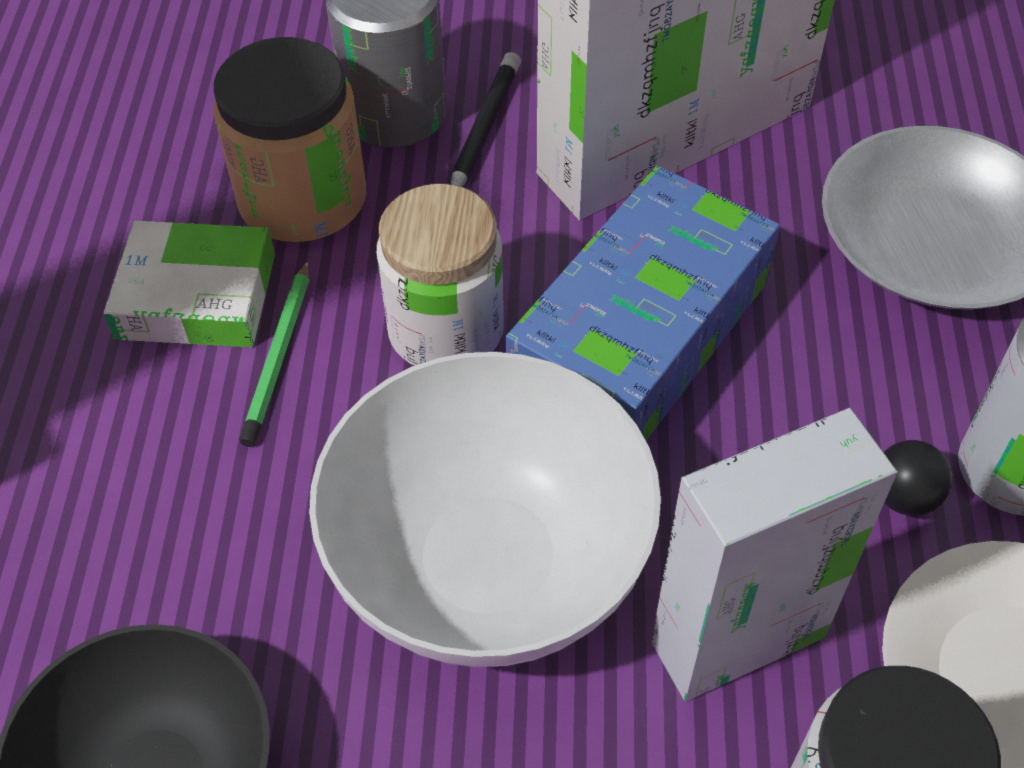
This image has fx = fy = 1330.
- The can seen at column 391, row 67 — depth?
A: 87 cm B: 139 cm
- A
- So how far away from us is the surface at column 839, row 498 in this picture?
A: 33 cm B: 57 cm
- B
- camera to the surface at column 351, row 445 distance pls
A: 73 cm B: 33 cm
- A
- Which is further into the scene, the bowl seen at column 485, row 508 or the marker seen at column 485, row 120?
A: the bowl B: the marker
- B
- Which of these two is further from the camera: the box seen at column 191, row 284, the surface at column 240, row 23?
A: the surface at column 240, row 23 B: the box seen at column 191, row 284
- A
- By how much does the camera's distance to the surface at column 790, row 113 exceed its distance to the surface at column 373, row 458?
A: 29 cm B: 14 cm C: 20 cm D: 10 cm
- C
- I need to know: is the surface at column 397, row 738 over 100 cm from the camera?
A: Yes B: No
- B
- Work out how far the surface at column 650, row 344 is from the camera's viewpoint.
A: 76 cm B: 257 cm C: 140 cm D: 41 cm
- A
